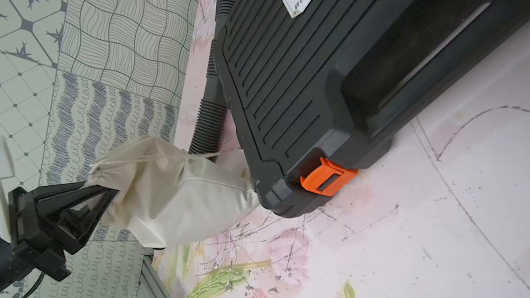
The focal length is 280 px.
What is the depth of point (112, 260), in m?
0.74
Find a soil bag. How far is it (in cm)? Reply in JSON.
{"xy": [178, 195], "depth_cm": 36.8}
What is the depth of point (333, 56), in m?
0.23
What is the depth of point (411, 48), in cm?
22.5
